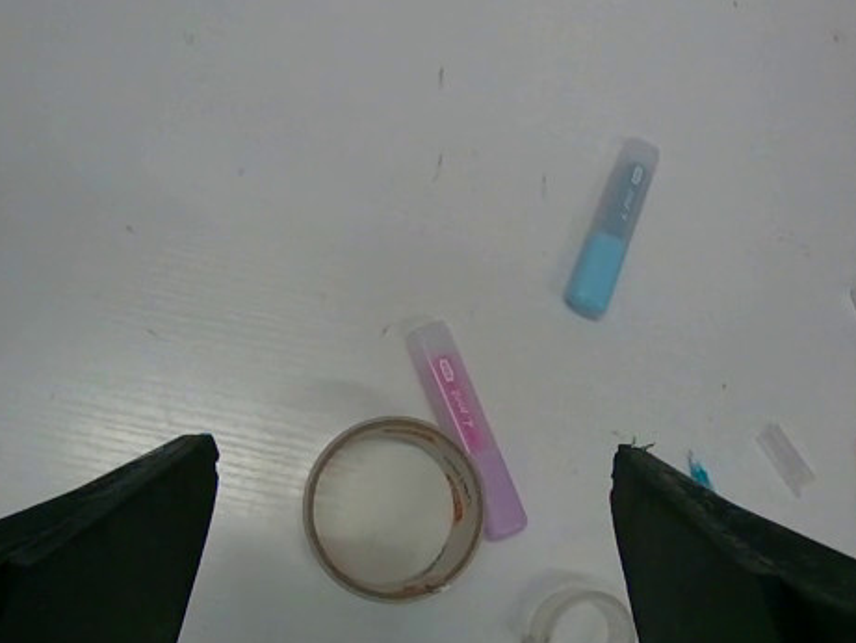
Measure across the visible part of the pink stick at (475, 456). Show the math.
Physical size ~ 11.8 cm
Endpoints: (422, 326), (509, 536)
Size in pixels = sqrt((509 - 422)**2 + (536 - 326)**2) = 227 px
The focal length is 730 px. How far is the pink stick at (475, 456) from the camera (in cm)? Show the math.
Depth = focal length * physical size / size in pixels = 730 * 11.8 / 227 = 37.9 cm
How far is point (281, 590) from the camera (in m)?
0.356
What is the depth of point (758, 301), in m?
0.452
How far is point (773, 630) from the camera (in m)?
0.076
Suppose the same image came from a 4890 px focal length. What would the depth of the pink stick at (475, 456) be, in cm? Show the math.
Depth = focal length * physical size / size in pixels = 4890 * 11.8 / 227 = 254.2 cm
